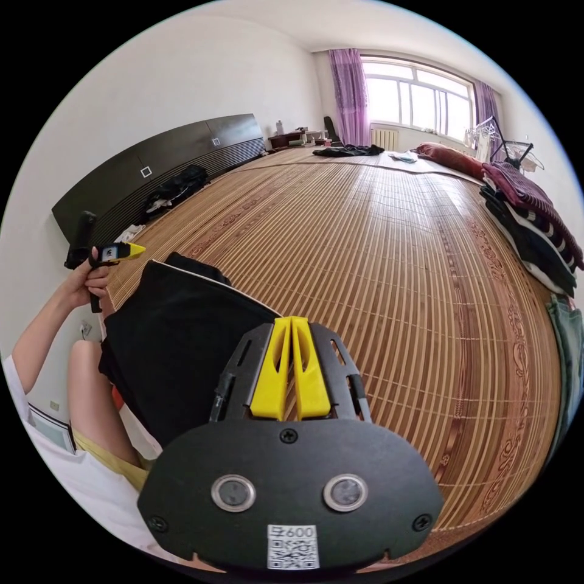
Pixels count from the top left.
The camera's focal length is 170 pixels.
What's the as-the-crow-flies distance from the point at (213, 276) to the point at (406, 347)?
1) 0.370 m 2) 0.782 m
1) 0.370 m
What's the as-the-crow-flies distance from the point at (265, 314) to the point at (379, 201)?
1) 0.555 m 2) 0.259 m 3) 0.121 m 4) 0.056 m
1) 0.555 m
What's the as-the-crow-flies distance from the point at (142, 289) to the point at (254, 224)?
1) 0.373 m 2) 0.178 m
1) 0.373 m
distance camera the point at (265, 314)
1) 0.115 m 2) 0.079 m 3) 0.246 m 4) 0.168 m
3) 0.246 m
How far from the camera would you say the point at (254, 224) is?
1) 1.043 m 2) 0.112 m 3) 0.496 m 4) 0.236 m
3) 0.496 m
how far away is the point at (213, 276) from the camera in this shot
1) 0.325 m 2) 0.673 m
1) 0.325 m
